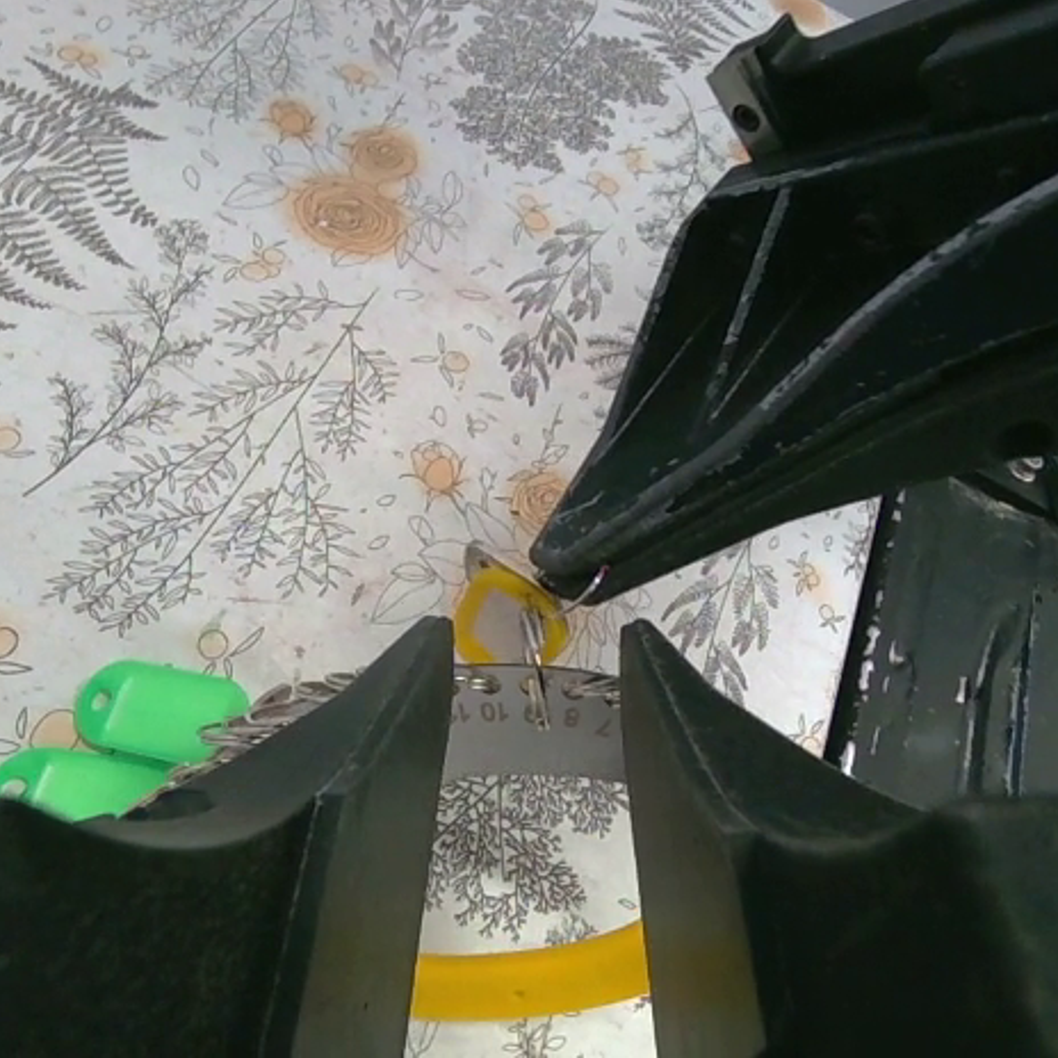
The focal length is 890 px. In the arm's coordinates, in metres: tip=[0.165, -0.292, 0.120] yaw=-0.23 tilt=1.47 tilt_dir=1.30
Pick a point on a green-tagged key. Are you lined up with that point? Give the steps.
Green-tagged key: at (144, 710)
Going straight down, the gripper lands at: (504, 672)
Error right in the picture ≈ -0.070 m
Error up in the picture ≈ 0.014 m (measured in the arm's xy plane; from this camera angle, the point appears below the landing spot)
Picture right, in the arm's axes = (cos(yaw), sin(yaw)) = (cos(-0.23), sin(-0.23)) = (0.974, -0.228)
Picture up, in the arm's axes = (-sin(yaw), cos(yaw)) = (0.228, 0.974)
Move = error right × picture right + error up × picture up = -0.070 × (0.974, -0.228) + 0.014 × (0.228, 0.974) = (-0.065, 0.030) m
Goal = tip + move = (0.165, -0.292) + (-0.065, 0.030) = (0.100, -0.262) m
Length of the move = √((-0.065)² + 0.030²) = 0.072 m
Lined up (within 0.02 m)? 0.072 ≥ 0.02, so no
